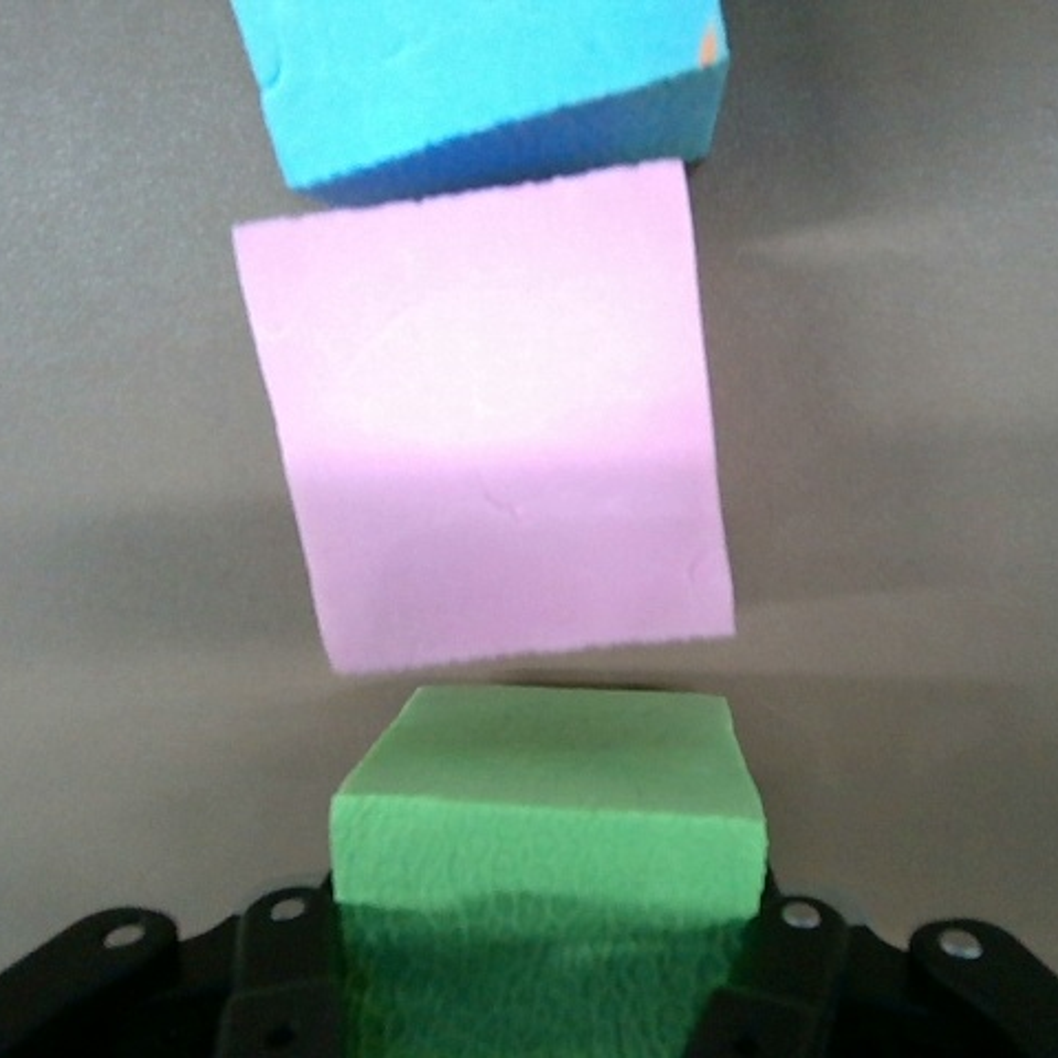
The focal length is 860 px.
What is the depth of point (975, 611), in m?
0.17
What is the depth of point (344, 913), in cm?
11.9
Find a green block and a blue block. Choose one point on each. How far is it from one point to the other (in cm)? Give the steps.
Green block: at (549, 854), depth ≈ 11.4 cm
Blue block: at (393, 98), depth ≈ 10.3 cm
Offset across the image ≈ 9.7 cm
Depth offset = 11.4 - 10.3 = 1.1 cm
Straight-line distance = sqrt(offset across the image^2 + depth offset^2) = sqrt(9.7^2 + 1.1^2) = 9.8 cm
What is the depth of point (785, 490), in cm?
16.9
